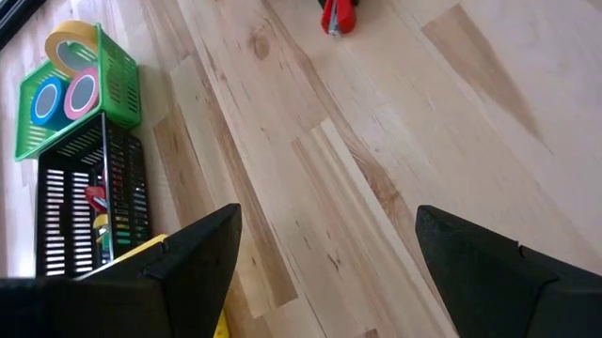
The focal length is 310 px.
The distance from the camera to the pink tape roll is 32.3 centimetres.
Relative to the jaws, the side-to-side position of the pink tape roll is 24.8 centimetres to the left.
